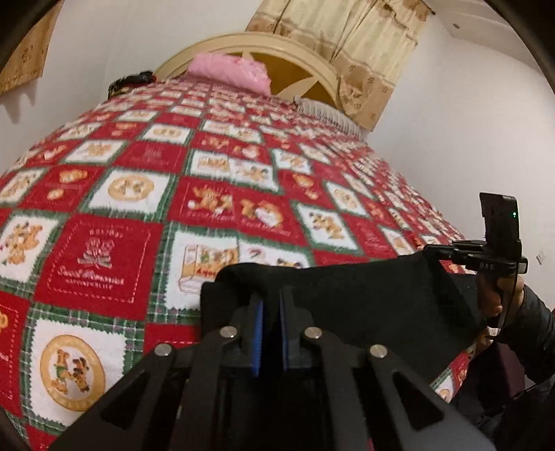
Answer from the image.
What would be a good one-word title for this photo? Bedroom
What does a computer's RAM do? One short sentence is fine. RAM temporarily holds the data and programs a computer is using so it can get to them quickly.
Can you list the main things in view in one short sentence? There is a bed with a red patchwork cover, a curved wooden headboard, something pink near it, patterned curtains, black fabric, and a hand holding a black device.
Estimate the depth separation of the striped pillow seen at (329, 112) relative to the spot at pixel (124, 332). 1.326 m
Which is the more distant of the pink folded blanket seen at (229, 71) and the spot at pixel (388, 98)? The spot at pixel (388, 98)
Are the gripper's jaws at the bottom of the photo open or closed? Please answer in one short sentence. The jaws look closed.
